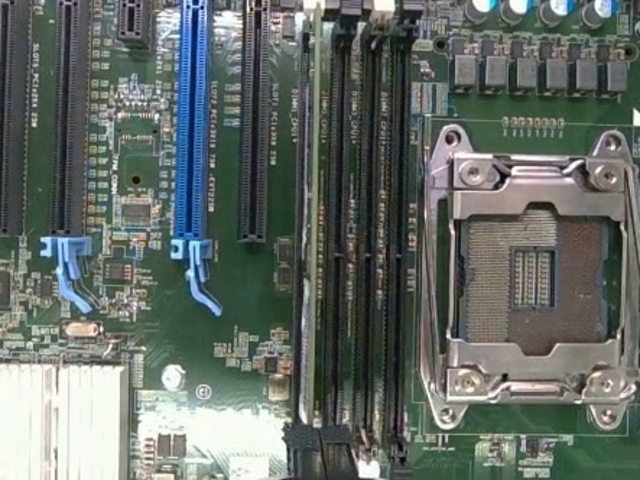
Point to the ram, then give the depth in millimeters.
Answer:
[309, 213], 191 millimeters

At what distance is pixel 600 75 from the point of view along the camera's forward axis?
201 mm

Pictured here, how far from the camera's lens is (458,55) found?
195mm

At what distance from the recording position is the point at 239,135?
0.193 m

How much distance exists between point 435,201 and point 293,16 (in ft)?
0.262

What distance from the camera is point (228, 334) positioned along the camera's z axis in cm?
19.3

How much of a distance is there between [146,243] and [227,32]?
7.7 centimetres

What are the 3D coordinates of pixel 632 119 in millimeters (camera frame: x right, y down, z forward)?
(110, -43, 204)

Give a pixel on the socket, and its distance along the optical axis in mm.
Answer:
[538,268], 198 mm

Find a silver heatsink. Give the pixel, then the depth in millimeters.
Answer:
(54, 428), 179 millimeters

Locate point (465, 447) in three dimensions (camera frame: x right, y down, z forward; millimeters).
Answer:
(50, 72, 199)

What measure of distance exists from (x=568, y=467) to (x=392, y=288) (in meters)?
0.089

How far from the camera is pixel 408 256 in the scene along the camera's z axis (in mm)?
196

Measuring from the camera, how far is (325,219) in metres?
0.194

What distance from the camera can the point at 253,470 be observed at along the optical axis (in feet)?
0.635

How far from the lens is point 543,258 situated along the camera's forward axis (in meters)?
0.198

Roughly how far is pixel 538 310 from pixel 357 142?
3.32 inches
